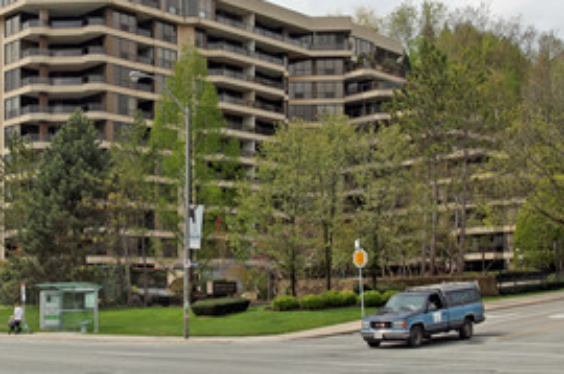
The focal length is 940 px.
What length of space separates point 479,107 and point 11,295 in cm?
3255

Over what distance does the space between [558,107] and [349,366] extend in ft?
130

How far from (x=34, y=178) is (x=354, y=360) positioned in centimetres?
3791

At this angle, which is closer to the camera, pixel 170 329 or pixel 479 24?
pixel 170 329

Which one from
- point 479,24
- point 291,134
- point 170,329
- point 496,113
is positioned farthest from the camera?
point 479,24

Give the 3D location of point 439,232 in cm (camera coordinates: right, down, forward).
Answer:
(1026, 295, 6460)

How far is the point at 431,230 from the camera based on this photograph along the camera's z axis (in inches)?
2393

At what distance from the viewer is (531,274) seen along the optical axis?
200 ft

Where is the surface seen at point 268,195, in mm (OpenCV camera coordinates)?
(-782, 427, 50701)

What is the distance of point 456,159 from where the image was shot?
64945 millimetres

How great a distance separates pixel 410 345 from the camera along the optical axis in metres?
31.4

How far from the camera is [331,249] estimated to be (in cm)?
5060

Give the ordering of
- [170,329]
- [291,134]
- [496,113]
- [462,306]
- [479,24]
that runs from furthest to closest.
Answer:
[479,24] > [496,113] > [291,134] > [170,329] > [462,306]

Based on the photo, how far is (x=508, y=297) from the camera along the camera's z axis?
5354cm

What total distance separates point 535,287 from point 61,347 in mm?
32324

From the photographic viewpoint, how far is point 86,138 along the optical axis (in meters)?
59.7

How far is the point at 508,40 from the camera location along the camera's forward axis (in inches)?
3095

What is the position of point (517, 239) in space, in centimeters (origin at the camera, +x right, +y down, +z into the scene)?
(1798, 391, 7665)

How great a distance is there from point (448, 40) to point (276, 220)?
29725 mm

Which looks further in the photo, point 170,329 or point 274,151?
point 274,151

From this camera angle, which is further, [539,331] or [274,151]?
[274,151]

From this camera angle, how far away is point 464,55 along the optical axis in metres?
63.1

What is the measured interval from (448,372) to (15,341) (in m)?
23.8
